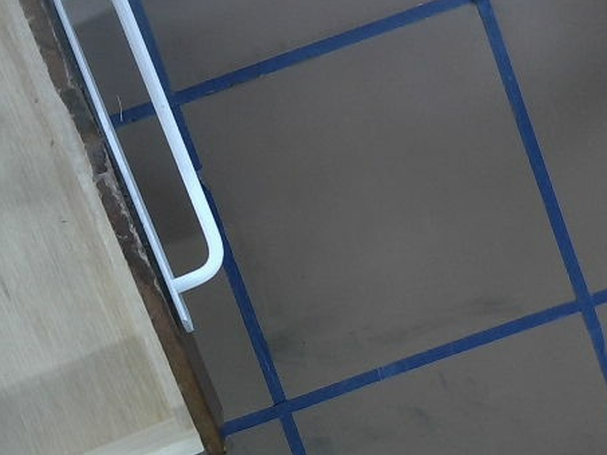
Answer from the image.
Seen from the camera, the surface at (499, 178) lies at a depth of 46.9 cm.
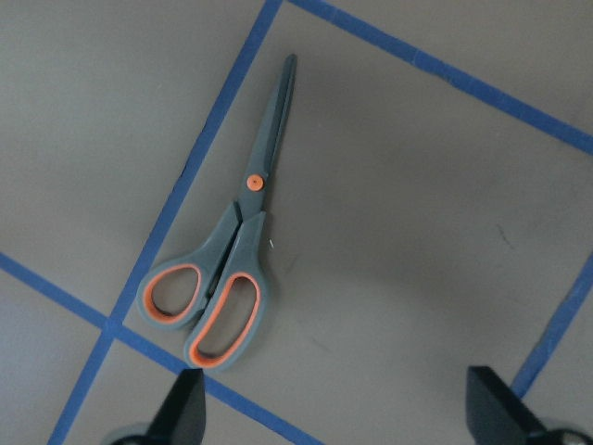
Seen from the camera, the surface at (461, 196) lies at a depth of 25.6 cm.
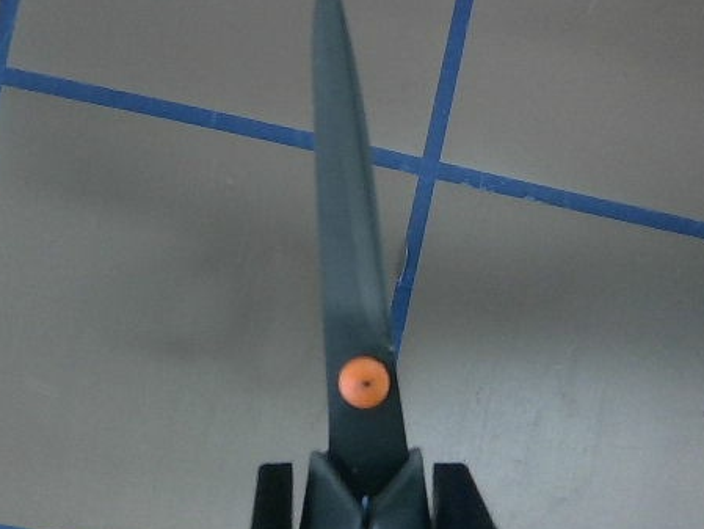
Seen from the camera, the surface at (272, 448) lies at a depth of 40.4 cm.
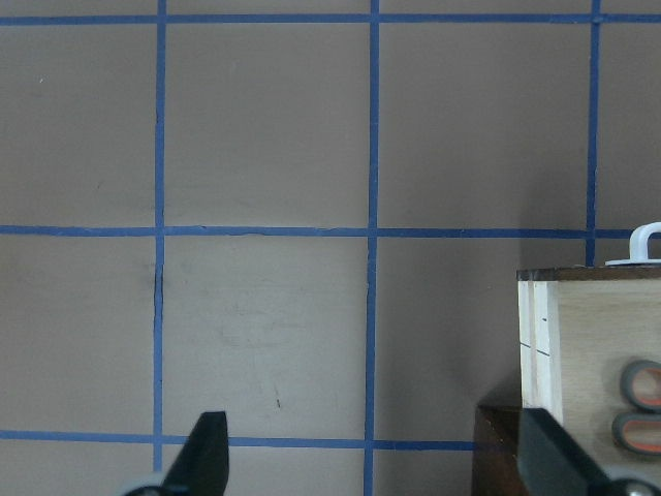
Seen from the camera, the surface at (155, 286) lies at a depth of 54.4 cm.
